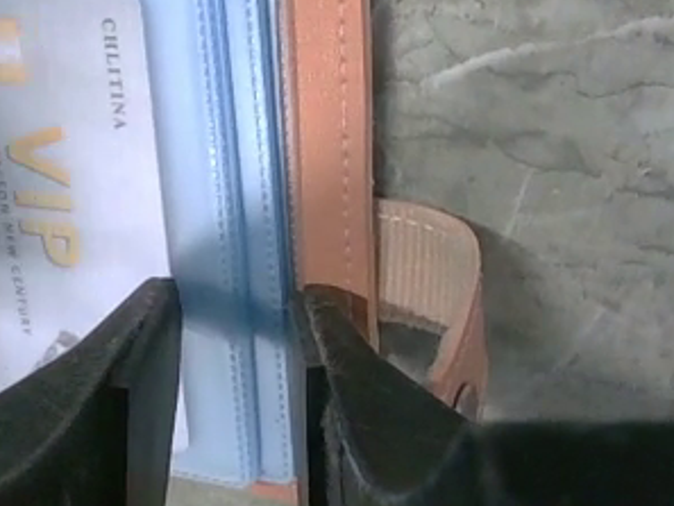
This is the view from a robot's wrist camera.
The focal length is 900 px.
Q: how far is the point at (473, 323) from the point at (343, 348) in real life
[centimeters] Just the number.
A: 3.4
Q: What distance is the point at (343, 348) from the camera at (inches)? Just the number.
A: 4.4
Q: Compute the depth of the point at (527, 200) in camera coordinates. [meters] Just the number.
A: 0.135
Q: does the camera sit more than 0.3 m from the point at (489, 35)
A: No.
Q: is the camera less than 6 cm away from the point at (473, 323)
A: No.
